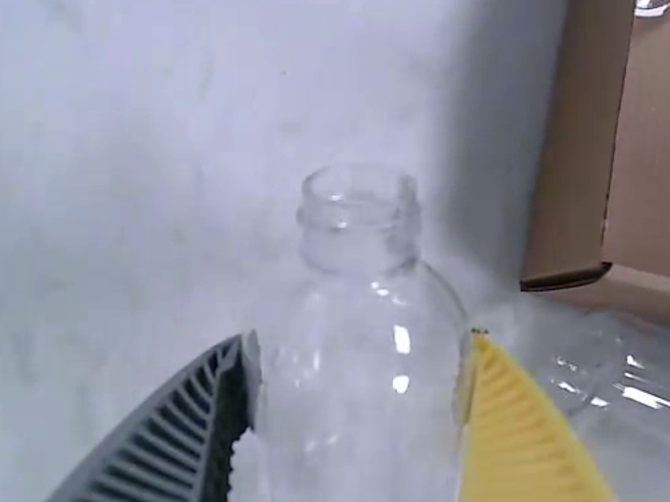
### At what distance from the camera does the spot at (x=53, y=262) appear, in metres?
Around 0.191 metres

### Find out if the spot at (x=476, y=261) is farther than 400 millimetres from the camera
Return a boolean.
False

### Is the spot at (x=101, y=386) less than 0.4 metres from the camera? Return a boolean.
True

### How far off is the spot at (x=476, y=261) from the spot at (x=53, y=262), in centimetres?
Around 13.9 centimetres

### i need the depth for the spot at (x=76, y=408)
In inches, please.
Around 7.3 inches

